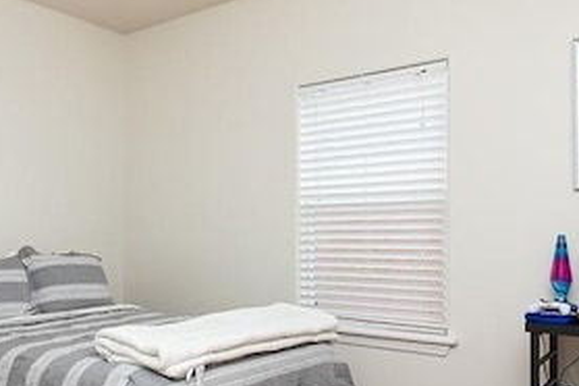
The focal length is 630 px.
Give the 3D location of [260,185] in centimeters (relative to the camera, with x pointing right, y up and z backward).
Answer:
(-22, 4, -429)

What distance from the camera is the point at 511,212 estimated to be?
346 centimetres

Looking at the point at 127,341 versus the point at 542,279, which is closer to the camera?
the point at 127,341

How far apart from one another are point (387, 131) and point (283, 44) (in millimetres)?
946

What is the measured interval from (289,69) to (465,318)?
1863 millimetres

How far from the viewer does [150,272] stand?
482 centimetres

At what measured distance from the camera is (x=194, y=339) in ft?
7.76

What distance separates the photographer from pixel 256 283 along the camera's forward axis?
4.27 m

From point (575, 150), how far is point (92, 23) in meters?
3.47

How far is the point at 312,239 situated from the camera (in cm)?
406

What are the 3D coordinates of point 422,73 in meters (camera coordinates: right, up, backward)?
(0.72, 0.67, -3.75)

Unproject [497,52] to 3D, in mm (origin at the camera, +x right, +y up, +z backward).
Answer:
(1043, 723, -3529)

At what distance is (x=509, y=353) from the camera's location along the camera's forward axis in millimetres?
3435

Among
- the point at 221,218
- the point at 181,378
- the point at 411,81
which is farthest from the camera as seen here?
the point at 221,218

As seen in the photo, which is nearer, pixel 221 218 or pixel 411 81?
pixel 411 81

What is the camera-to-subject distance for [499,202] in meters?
3.49

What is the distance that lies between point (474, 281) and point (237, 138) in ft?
5.93

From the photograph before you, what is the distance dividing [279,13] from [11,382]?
2903 millimetres

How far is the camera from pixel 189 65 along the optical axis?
4.70m

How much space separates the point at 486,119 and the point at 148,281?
2.71 meters

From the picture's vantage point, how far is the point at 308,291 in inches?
160

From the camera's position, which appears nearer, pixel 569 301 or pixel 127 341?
pixel 127 341

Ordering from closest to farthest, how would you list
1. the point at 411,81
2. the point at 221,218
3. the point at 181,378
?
the point at 181,378 < the point at 411,81 < the point at 221,218
